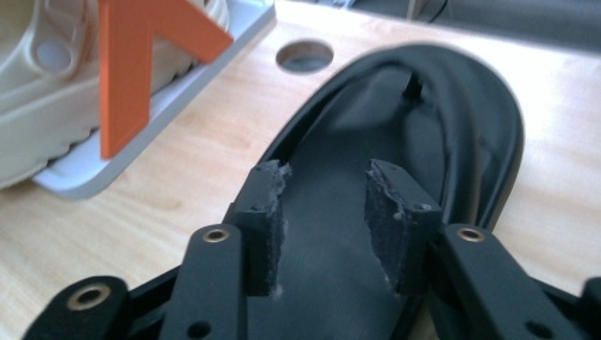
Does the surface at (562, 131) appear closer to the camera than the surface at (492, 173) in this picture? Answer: no
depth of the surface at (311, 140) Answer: 0.200 meters
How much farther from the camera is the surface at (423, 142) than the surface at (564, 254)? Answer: 0.039 meters
